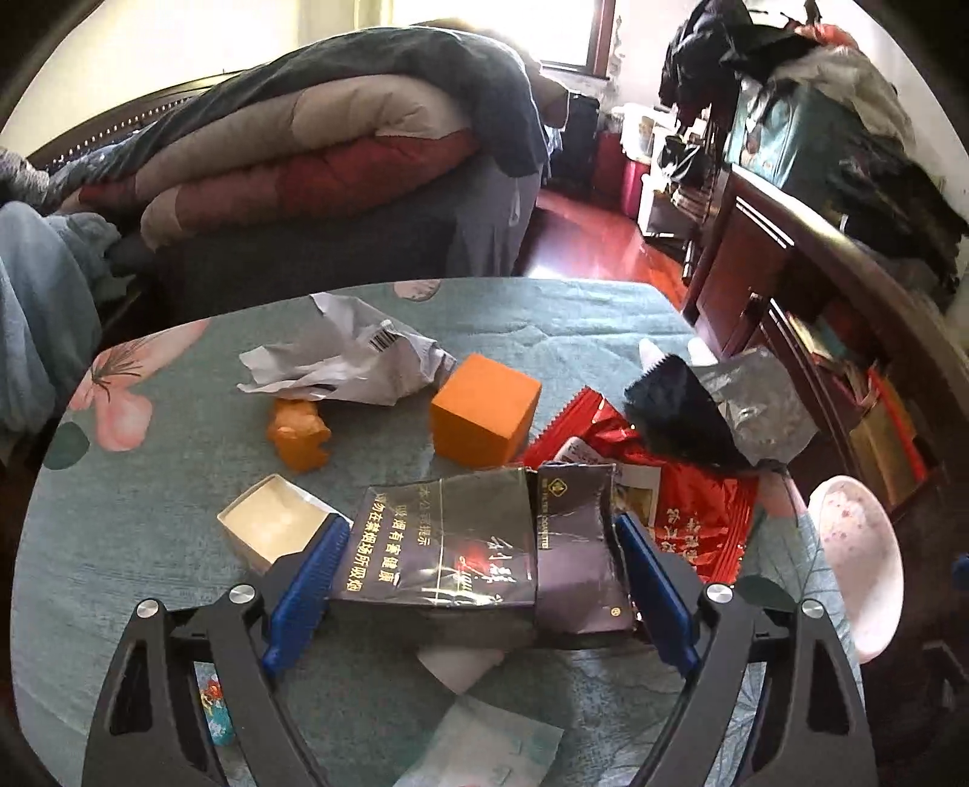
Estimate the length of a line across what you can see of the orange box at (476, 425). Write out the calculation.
True size ≈ 4.7 cm
Edge pixels: (460, 463), (502, 364)
Size in pixels = √((502 - 460)² + (463 - 364)²) = 108 px
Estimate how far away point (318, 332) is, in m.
0.18
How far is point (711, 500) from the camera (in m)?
0.14
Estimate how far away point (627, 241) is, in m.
1.67
